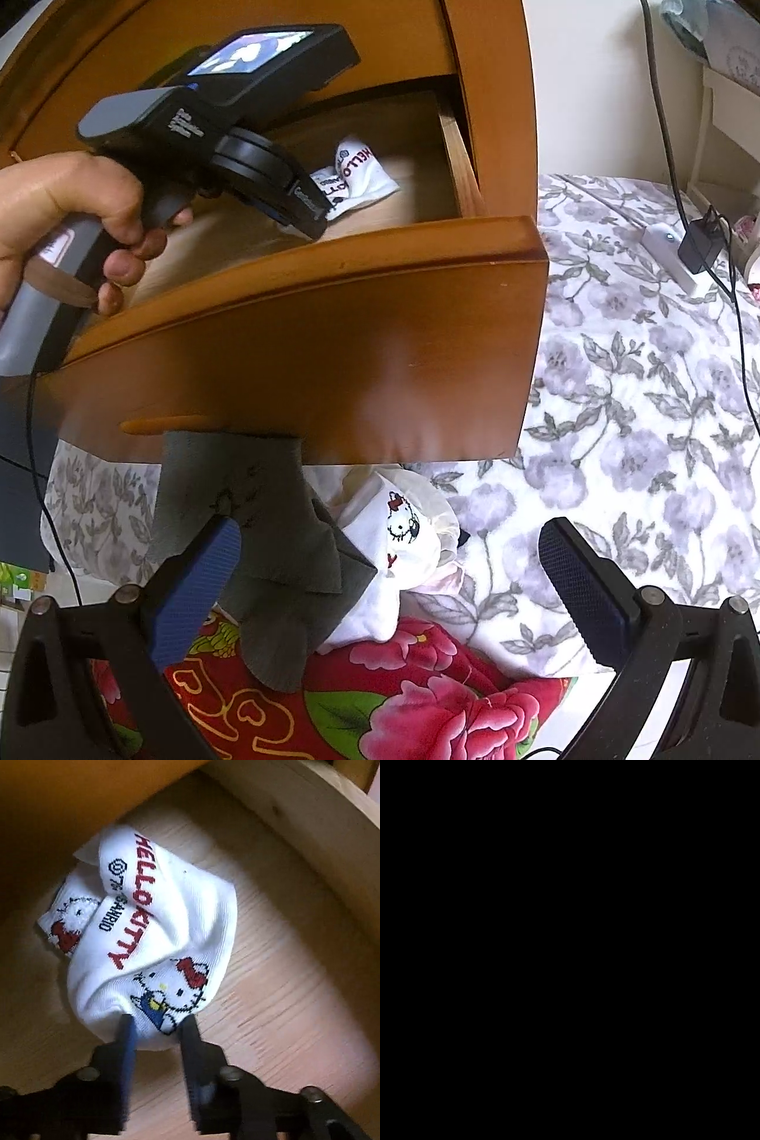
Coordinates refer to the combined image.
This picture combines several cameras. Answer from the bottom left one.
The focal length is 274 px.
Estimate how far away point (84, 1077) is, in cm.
7.8
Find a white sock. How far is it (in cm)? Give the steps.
Location: (156, 936)
Edge pixels: (86, 1028), (182, 859)
Apparent size = √((182 − 86)² + (1028 − 859)²) = 194 px
Real size ≈ 9.0 cm
Depth = focal length × real size / apparent size = 274 × 9.0 / 194 = 12.7 cm
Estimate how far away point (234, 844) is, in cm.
13.2
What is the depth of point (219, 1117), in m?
0.064
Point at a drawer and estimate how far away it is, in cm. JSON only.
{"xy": [312, 1003], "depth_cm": 10.7}
